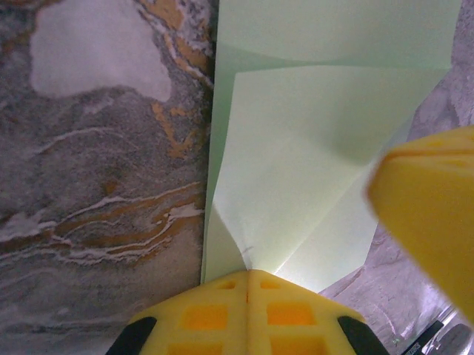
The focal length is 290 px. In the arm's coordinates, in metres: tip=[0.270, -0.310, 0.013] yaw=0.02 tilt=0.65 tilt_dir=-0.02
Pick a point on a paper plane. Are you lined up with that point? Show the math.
Paper plane: pixel (311, 147)
Spot straight below the gripper: (243, 285)
Error right in the picture ≈ 0.024 m
Error up in the picture ≈ 0.043 m
Picture right, in the arm's axes = (cos(yaw), sin(yaw)) = (cos(0.02), sin(0.02)) = (1.000, 0.020)
Picture up, in the arm's axes = (-sin(yaw), cos(yaw)) = (-0.020, 1.000)
Move = error right × picture right + error up × picture up = 0.024 × (1.000, 0.020) + 0.043 × (-0.020, 1.000) = (0.023, 0.043) m
Goal = tip + move = (0.270, -0.310) + (0.023, 0.043) = (0.293, -0.267) m
Length of the move = √(0.023² + 0.043²) = 0.049 m
Lined up (within 0.02 m)? 0.049 ≥ 0.02, so no
